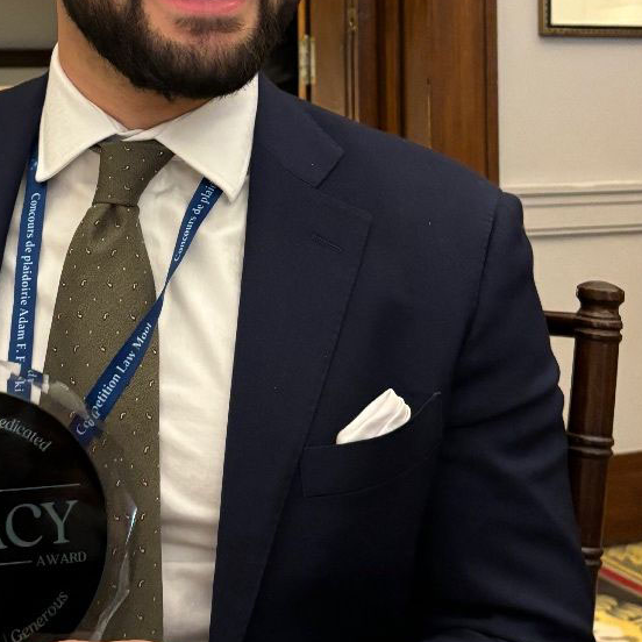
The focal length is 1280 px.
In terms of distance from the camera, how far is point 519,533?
1.09 meters

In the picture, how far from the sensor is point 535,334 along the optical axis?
1.18 metres

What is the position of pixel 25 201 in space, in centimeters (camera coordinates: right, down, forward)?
(-28, -11, 117)

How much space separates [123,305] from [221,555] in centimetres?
22

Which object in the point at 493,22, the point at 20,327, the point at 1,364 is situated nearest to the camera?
the point at 1,364

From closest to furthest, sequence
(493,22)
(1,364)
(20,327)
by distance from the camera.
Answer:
1. (1,364)
2. (20,327)
3. (493,22)

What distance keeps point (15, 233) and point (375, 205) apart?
1.10ft

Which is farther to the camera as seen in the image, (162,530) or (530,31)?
(530,31)

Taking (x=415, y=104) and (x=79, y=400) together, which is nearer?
(x=79, y=400)

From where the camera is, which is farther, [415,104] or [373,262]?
[415,104]

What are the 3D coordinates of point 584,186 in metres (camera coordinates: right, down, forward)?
(0.73, -0.38, 3.64)

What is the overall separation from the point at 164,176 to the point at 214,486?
11.5 inches

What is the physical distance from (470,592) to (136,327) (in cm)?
35

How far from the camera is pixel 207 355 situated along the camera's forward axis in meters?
1.11

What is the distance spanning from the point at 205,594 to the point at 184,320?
0.23m

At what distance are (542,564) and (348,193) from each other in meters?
0.36

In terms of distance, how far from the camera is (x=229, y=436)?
1048 millimetres

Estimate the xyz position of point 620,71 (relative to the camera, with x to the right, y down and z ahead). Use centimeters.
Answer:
(84, -71, 367)

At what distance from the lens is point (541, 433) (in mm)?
1134

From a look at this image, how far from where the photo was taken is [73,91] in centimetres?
121

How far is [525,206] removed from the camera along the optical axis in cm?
357

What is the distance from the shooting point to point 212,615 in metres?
1.04

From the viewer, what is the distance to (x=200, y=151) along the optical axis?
116 cm
